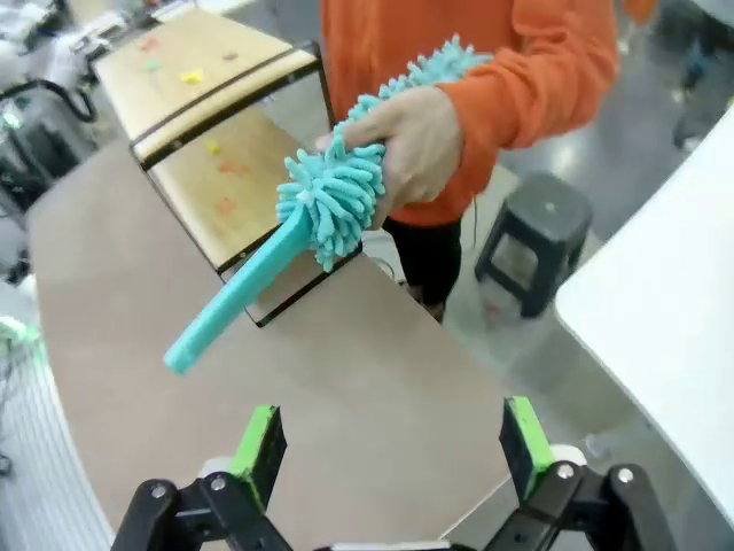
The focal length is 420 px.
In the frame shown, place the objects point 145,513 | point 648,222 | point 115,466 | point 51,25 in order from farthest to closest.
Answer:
point 51,25, point 648,222, point 115,466, point 145,513

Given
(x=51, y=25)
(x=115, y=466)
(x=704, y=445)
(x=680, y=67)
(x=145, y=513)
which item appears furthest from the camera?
(x=680, y=67)

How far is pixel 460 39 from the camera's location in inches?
18.97

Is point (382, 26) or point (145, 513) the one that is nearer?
point (145, 513)

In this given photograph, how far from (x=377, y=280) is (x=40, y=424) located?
85.1 centimetres

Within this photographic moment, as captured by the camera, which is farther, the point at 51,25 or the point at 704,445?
the point at 51,25

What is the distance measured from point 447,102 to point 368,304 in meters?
0.353

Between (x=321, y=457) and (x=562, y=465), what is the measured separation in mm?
466

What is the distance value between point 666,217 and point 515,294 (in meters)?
0.870

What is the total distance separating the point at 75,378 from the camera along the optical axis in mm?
606

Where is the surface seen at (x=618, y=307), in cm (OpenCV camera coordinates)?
(39.6, 3.5, 56.4)

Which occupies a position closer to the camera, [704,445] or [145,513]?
[145,513]

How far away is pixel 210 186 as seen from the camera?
554 millimetres

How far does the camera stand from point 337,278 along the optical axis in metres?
0.641

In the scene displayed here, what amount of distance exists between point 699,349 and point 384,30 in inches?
27.08

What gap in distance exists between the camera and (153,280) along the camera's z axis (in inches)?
27.09

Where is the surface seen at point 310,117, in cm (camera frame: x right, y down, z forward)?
(-30.7, -92.0, 214.9)

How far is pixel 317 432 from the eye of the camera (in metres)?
0.525

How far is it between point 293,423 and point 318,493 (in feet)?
0.335

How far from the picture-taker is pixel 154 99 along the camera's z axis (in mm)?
378

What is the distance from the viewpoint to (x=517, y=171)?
1897mm

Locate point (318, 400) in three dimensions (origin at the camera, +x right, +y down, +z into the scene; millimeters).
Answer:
(-65, 158, 547)

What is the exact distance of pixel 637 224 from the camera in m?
0.630
